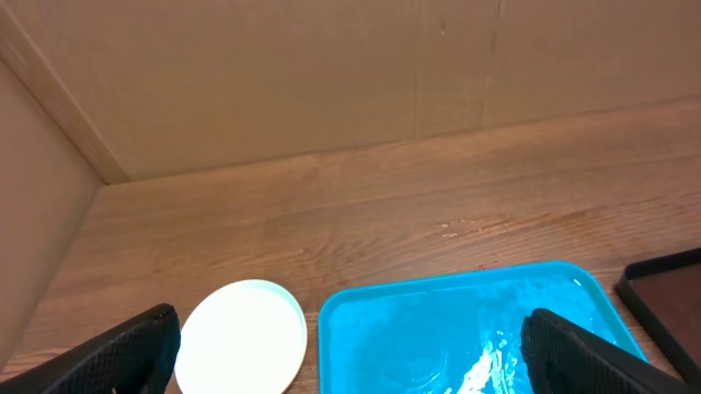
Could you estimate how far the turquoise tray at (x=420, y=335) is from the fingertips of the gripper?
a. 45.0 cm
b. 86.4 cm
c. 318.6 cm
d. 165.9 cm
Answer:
a
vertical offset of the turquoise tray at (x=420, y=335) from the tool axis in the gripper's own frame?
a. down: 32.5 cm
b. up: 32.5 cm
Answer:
a
